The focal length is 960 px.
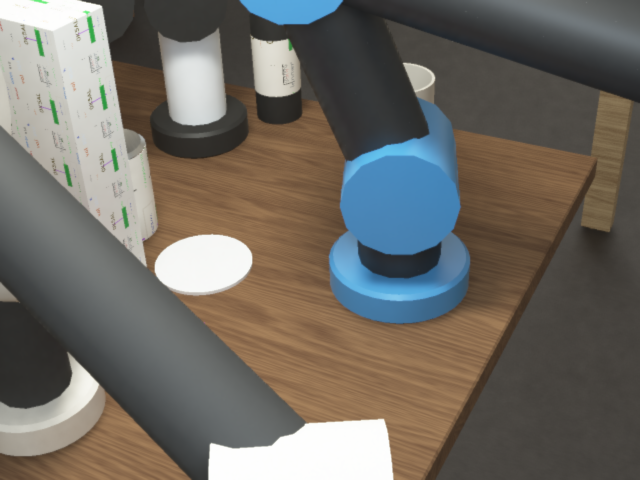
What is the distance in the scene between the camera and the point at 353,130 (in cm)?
82.2

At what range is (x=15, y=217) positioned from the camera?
53.2 cm

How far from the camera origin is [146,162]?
1.00 meters

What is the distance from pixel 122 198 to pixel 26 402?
21.7 cm

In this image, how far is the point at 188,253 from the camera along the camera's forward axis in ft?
3.30

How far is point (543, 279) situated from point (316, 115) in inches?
38.45

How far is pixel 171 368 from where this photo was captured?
0.50m

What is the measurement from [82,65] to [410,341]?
38.0cm

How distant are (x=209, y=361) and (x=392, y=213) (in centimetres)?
37.0

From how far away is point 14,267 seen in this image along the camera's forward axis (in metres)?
0.53

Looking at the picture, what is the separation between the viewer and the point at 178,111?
1172 mm

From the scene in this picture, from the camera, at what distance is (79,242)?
0.53m

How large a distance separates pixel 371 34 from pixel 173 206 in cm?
39.3

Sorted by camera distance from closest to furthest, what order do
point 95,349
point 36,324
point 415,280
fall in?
point 95,349, point 36,324, point 415,280

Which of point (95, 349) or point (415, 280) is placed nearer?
point (95, 349)

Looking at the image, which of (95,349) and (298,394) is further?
(298,394)

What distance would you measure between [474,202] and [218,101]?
0.34 m

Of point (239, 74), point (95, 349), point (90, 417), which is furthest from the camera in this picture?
point (239, 74)

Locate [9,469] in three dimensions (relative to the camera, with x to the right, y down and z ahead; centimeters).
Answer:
(-25.1, 18.5, 77.3)

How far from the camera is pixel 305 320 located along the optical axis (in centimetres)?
91.5

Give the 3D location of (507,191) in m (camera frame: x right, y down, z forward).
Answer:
(0.214, -0.055, 1.091)

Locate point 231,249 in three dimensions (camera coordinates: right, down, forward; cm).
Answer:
(-9.3, 1.0, 100.9)
